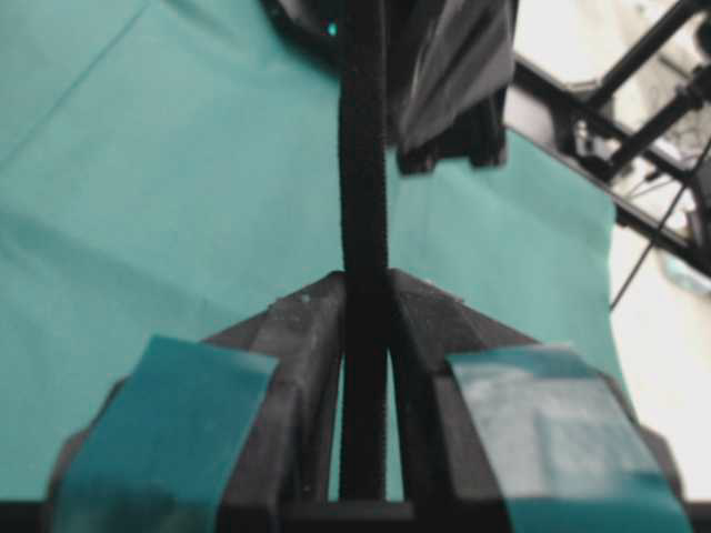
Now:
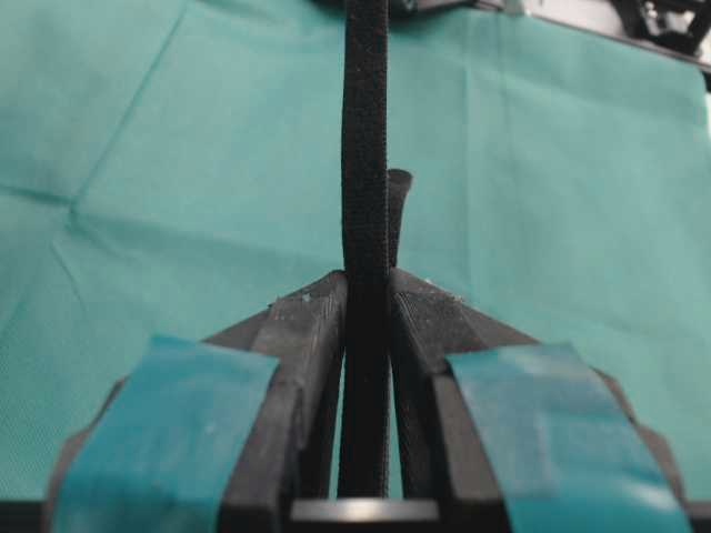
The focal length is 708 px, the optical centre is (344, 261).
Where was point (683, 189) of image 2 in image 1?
[576, 313]
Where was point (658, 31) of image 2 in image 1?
[584, 152]
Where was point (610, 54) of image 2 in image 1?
[538, 164]
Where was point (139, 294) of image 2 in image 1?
[31, 309]
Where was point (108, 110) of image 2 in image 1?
[42, 95]
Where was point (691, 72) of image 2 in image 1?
[606, 202]
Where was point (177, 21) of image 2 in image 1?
[136, 17]
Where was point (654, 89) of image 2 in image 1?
[569, 208]
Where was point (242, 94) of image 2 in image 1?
[186, 114]
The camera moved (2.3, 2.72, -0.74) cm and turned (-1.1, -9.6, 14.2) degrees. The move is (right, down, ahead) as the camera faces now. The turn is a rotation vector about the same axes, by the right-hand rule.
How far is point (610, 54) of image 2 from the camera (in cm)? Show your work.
Same point in image 1: (538, 164)
Lens distortion: small
Corrected for the turn = (538, 164) rotated by (1.1, 9.6, -14.2) degrees = (638, 81)
Parallax in x = 638 − 610 = 28 px
Pixels from centre = 638 − 344 = 294 px
Depth = (focal length × move right − pixels from centre × move ahead) / parallax = (708 × 2.3 − 294 × (-0.74)) / 28 = (1628.4 − (-217.56)) / 28 = 1845.96 / 28 = 65.9 cm
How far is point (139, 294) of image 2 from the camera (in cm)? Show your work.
Same point in image 1: (31, 309)
Lens distortion: small
Corrected for the turn = (31, 309) rotated by (1.1, 9.6, -14.2) degrees = (182, 350)
Parallax in y = 350 − 294 = 56 px
Pixels from centre = 350 − 261 = 89 px
Depth = (focal length × move down − pixels from centre × move ahead) / parallax = (708 × 2.72 − 89 × (-0.74)) / 56 = (1925.76 − (-65.86)) / 56 = 1991.62 / 56 = 35.6 cm
